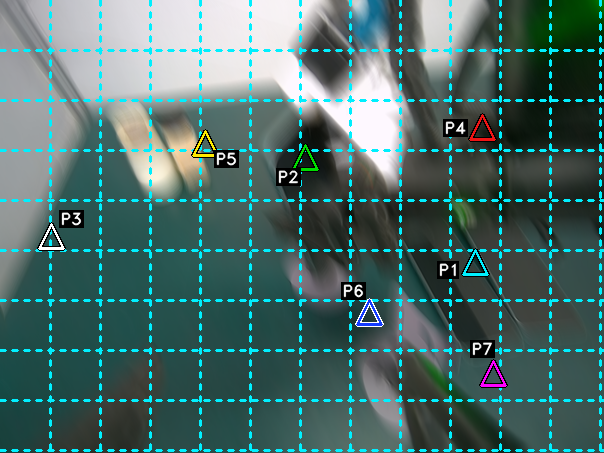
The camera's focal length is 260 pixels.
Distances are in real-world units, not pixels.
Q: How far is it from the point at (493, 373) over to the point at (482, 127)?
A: 255 mm
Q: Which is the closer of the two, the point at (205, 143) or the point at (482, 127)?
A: the point at (482, 127)
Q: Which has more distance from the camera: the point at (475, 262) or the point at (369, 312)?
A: the point at (475, 262)
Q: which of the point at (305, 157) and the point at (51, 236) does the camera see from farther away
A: the point at (51, 236)
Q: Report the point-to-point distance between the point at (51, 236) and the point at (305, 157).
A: 412 mm
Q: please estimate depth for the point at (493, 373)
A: 291 mm
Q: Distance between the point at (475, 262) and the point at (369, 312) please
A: 164 mm
